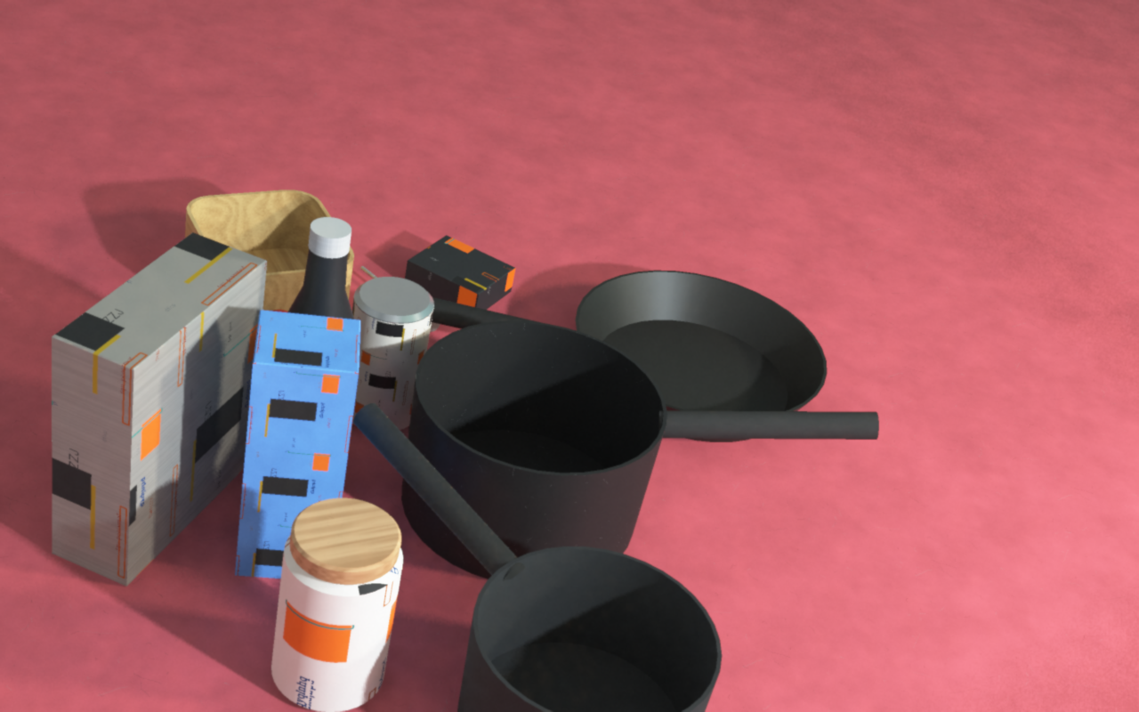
From the camera's viewpoint, the farther of the box located at (460,273) and pixel (716,668) is the box located at (460,273).
Looking through the camera, pixel (553,505) is about 4 feet away.
As for pixel (199,279) and pixel (1092,365), the farther away is pixel (1092,365).
Between pixel (642,377) and pixel (213,214), the object deeper in the scene is pixel (213,214).
The estimated depth of the can located at (391,343) from the camera is 4 feet.
In this image, the depth of the pot located at (560,427) is roughly 4 feet.
